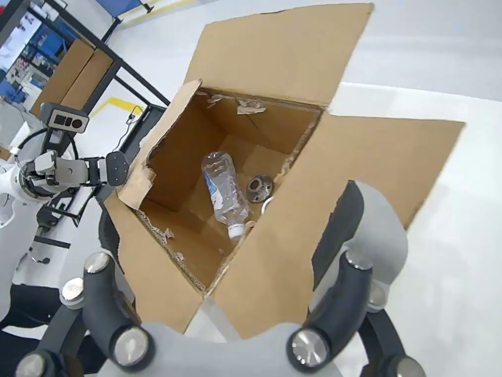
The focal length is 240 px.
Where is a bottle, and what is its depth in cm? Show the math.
Location: (229, 203)
Edges: (211, 200), (241, 191)
Size in the image = sqrt((241 - 211)**2 + (200 - 191)**2) = 31 px
True size ~ 5.8 cm
Depth = focal length * true size / size in the image = 240 * 5.8 / 31 = 44.9 cm
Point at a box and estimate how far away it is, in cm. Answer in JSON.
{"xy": [263, 79], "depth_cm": 31.3}
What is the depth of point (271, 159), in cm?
46.0
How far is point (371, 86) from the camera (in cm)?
40.6
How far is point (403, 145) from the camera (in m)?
0.177
